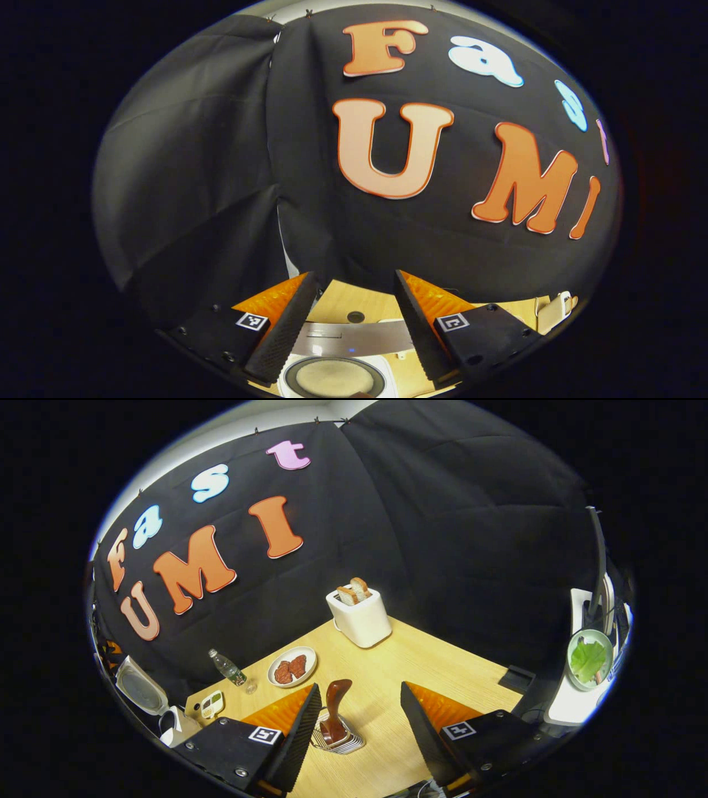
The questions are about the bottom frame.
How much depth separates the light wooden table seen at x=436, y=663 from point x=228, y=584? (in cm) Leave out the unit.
26.5
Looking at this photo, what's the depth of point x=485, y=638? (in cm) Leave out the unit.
69.6
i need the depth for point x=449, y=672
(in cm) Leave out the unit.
35.0
